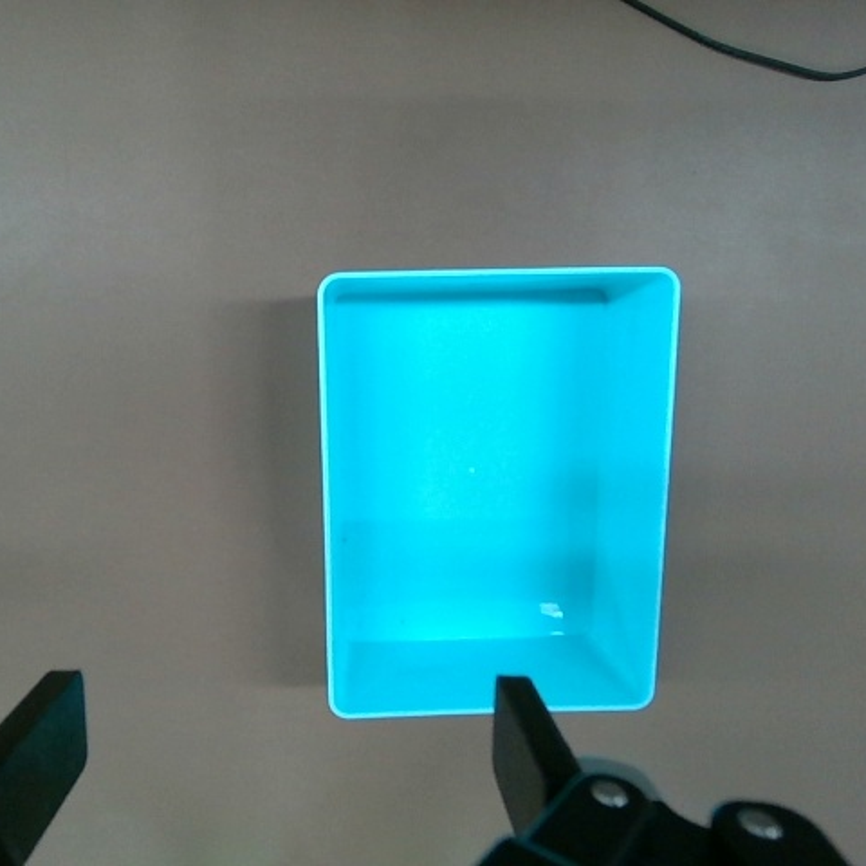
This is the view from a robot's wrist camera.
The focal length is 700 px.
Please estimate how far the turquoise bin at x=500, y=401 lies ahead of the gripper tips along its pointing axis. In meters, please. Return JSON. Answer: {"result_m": 0.395}
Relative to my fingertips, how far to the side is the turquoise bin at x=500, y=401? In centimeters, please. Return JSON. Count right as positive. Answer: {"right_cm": 14.0}
